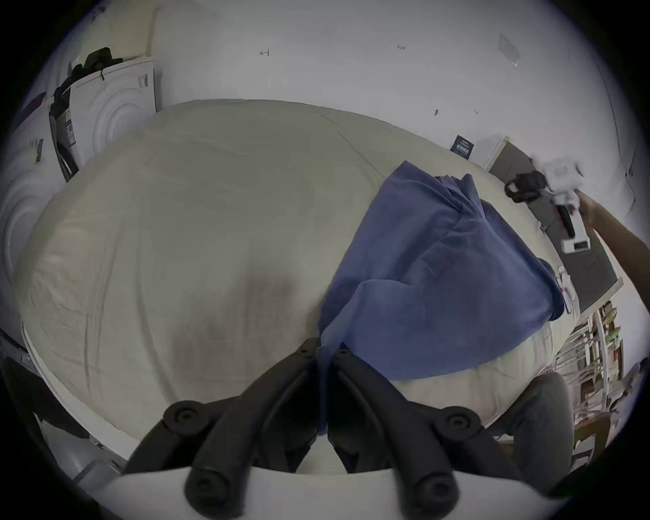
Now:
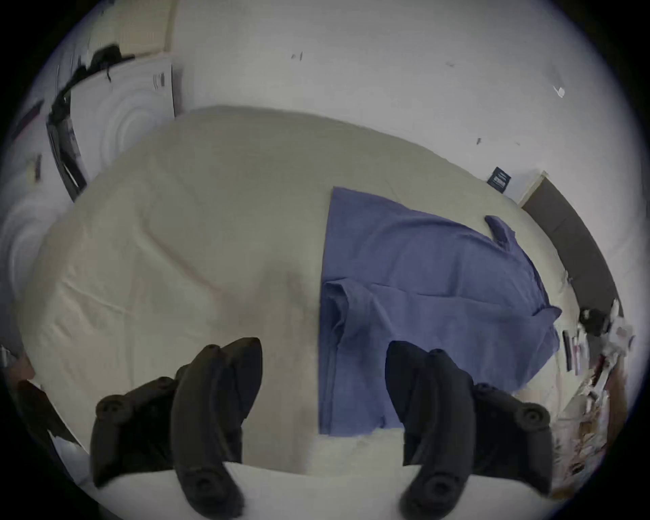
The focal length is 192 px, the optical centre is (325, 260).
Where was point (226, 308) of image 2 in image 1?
[206, 198]
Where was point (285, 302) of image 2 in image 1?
[254, 191]
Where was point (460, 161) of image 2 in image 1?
[421, 132]
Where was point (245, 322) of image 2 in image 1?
[220, 203]
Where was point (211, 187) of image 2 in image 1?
[196, 142]
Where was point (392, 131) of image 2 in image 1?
[353, 110]
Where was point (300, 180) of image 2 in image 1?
[268, 134]
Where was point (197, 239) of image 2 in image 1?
[185, 168]
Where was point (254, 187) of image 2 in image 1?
[231, 139]
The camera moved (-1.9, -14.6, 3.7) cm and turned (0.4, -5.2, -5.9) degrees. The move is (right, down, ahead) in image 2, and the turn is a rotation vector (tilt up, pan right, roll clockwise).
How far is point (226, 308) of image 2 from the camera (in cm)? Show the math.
Same point in image 1: (206, 198)
Lens distortion: too large to triangulate
Depth by eye: about 18.6 cm
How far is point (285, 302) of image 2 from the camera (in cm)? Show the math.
Same point in image 1: (254, 191)
Lens distortion: too large to triangulate
Depth by eye: about 20.5 cm
